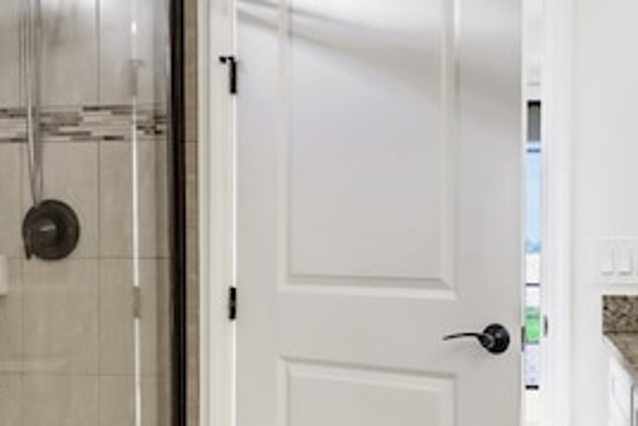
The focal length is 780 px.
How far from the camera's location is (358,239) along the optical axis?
1.97 metres

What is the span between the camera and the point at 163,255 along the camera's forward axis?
2183mm

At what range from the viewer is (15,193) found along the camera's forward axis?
1.69 m

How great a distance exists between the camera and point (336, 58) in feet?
6.71

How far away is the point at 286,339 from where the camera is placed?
2076mm

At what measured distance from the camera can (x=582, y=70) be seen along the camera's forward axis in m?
2.02

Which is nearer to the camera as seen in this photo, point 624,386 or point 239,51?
point 624,386

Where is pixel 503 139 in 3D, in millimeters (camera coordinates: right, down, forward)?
(427, -166, 1786)

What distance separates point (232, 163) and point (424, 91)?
1.99 ft

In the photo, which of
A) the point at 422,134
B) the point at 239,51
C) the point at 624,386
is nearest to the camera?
the point at 624,386

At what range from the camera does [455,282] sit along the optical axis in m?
1.81

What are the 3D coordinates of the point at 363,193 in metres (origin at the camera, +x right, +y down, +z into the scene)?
(0.12, -0.04, 1.97)

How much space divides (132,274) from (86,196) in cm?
25

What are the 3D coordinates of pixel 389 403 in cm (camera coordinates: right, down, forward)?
(18, 47, 187)

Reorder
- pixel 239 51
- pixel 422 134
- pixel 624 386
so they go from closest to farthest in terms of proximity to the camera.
pixel 624 386
pixel 422 134
pixel 239 51

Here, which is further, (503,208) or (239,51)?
(239,51)

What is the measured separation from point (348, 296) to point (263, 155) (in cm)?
46

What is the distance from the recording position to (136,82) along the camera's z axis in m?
2.13

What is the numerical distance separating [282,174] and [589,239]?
827mm

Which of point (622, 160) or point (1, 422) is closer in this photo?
point (1, 422)

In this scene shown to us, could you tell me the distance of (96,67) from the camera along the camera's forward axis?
2.01 meters

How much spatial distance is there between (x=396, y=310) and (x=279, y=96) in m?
0.67

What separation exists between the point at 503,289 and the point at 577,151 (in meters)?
0.49
